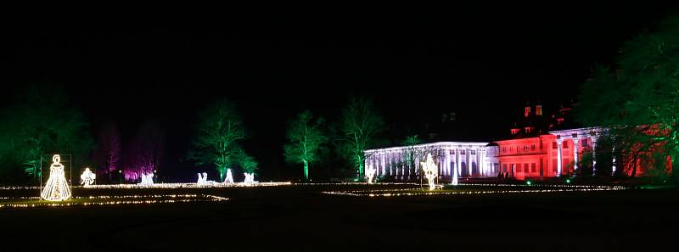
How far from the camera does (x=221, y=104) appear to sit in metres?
79.5

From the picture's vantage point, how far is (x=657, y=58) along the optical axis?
4094 cm

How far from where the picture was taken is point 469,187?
172 ft

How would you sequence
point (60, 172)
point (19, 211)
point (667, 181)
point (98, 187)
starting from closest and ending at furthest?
point (19, 211), point (60, 172), point (667, 181), point (98, 187)

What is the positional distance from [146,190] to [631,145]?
1329 inches

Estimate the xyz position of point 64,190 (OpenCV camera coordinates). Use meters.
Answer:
(-14.08, 3.31, 34.16)

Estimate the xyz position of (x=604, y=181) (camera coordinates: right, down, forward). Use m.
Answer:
(23.52, 4.89, 59.06)

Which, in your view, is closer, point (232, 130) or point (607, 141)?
point (607, 141)

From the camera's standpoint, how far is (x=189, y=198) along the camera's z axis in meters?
35.4

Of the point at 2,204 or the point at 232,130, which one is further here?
the point at 232,130

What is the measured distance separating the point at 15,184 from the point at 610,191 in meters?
53.8

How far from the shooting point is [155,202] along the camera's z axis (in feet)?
103

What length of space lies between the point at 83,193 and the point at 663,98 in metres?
36.4

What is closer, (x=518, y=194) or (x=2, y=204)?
(x=2, y=204)

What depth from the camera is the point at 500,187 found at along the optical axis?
51.6 meters

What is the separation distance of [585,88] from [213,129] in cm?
4403

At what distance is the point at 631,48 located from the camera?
143 feet

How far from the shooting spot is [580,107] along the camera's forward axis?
51562 mm

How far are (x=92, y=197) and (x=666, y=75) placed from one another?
34.1 meters

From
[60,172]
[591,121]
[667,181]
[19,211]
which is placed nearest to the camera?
[19,211]

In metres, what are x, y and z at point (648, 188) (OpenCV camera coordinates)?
(20.51, 4.18, 44.28)

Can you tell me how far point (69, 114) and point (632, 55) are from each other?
169 ft

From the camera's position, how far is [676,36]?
39.1m
